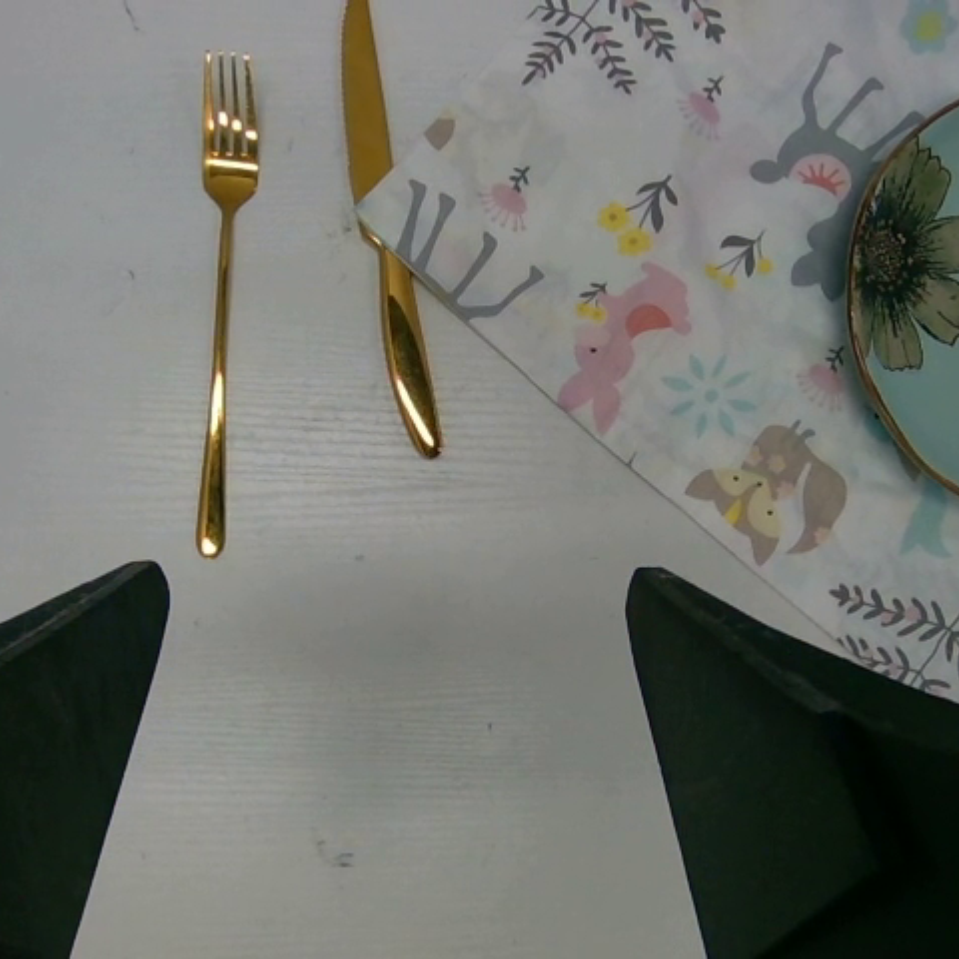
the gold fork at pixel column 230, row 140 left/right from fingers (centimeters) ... 8 left
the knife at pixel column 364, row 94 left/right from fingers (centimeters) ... 2 left
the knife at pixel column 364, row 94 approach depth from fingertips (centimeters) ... 27
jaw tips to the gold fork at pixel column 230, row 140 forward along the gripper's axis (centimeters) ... 25
